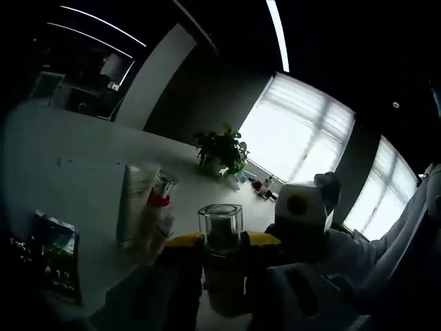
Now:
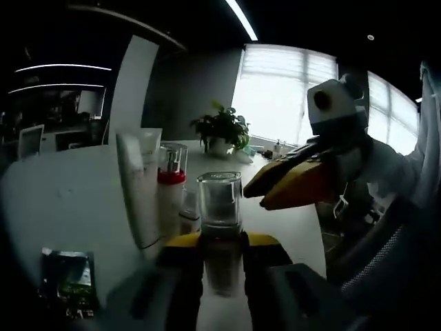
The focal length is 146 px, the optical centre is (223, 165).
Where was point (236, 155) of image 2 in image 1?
[226, 177]
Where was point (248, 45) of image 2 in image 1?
[279, 73]
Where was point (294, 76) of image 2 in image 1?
[310, 118]
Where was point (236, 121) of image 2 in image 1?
[237, 146]
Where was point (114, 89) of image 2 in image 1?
[141, 66]
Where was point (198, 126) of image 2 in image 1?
[201, 140]
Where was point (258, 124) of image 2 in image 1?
[260, 152]
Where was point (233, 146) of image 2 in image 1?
[226, 168]
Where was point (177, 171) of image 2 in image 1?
[164, 197]
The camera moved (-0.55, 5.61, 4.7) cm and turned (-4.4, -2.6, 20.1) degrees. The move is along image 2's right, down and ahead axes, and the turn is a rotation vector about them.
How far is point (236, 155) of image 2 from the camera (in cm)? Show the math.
Match in image 1: (226, 177)
Lens distortion: small
Without the rotation = (226, 177) rotated by (4.4, 2.6, -20.1) degrees = (234, 163)
Disparity in y = 163 - 155 = 8 px, too small to triangulate
Estimated depth ≈ 95.5 cm
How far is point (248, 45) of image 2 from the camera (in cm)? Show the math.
Match in image 1: (279, 73)
Lens distortion: too large to triangulate
Estimated depth ≈ 206.1 cm
